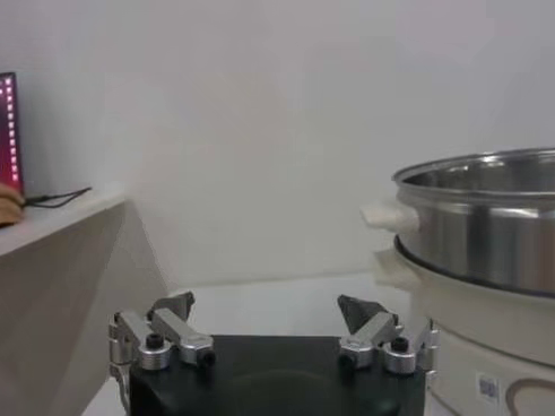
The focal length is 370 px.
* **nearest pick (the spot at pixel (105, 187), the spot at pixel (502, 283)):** the spot at pixel (502, 283)
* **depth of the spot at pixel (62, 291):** 30.2 inches
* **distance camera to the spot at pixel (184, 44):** 26.1 inches
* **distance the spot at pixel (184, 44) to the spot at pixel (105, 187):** 12.3 inches
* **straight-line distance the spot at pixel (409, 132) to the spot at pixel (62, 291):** 30.2 inches
